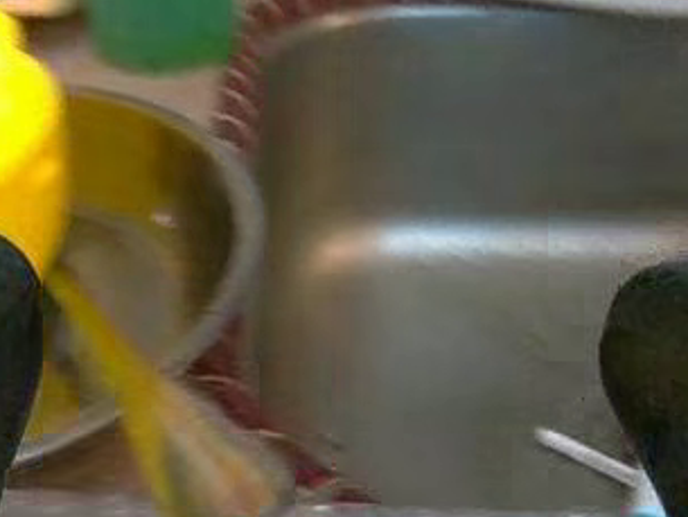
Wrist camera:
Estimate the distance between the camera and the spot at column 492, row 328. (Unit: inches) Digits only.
18.9
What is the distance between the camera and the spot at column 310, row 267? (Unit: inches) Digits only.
17.9
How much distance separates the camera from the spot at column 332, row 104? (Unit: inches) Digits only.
17.4
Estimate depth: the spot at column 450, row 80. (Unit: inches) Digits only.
18.3
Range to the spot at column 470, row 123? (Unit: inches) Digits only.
18.8
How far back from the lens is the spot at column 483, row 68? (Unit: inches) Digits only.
18.2
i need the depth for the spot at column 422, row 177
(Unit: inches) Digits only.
19.3
